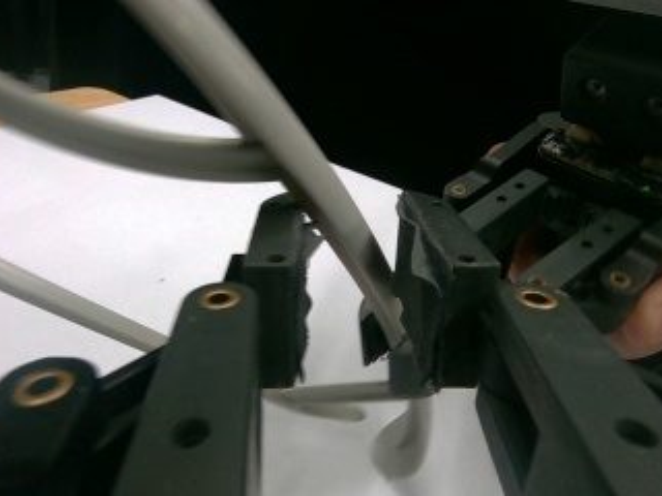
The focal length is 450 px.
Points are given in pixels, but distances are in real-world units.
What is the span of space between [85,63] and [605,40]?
4.455 feet

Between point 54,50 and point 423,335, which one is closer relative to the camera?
point 423,335

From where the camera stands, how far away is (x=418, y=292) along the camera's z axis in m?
0.101

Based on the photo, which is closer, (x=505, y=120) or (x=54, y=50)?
(x=505, y=120)

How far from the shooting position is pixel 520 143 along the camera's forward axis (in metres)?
0.178

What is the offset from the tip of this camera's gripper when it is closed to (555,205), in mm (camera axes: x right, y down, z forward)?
(74, -22, 51)

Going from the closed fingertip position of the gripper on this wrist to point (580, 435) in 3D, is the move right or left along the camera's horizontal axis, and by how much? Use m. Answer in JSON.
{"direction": "right", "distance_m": 0.020}

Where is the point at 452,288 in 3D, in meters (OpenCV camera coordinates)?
(0.022, 0.007, 0.083)

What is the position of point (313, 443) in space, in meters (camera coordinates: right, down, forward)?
(-0.008, 0.090, 0.205)

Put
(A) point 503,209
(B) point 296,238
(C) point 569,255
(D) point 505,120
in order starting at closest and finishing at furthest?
(B) point 296,238
(C) point 569,255
(A) point 503,209
(D) point 505,120

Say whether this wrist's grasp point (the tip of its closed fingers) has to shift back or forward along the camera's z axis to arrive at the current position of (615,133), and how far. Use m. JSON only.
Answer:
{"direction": "forward", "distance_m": 0.043}

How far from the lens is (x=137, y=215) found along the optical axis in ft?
1.044

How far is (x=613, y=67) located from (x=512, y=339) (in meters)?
0.118

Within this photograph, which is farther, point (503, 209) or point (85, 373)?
point (503, 209)

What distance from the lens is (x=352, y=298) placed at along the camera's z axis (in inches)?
12.12

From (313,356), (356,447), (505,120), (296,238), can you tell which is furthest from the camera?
(505,120)

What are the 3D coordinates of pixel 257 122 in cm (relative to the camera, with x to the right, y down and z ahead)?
(-1.5, -2.5, 9.1)

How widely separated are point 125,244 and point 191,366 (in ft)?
0.835

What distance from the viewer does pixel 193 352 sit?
2.48 inches

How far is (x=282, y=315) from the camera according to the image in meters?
0.082

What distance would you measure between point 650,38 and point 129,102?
19.86 inches

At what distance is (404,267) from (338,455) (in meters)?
0.128

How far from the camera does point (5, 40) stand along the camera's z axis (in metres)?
1.967

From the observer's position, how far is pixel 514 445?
0.235 feet

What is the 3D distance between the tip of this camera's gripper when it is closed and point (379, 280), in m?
0.006

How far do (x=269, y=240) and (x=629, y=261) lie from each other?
10.7 cm

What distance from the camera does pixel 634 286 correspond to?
4.95 inches
